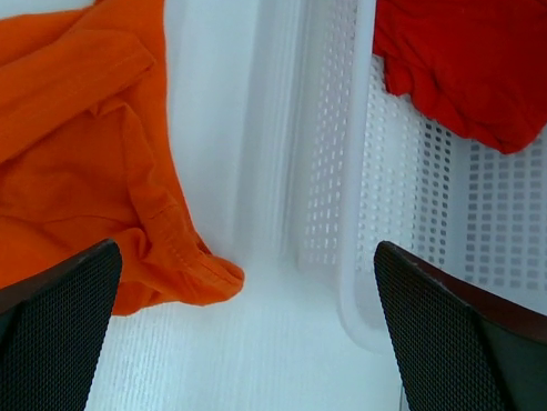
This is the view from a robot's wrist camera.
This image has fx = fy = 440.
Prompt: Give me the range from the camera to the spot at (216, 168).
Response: 333 mm

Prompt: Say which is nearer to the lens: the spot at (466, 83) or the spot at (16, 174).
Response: The spot at (16, 174)

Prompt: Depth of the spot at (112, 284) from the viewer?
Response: 138 mm

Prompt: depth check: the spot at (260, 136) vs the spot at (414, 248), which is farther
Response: The spot at (414, 248)

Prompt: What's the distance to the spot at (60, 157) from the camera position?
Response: 265 mm

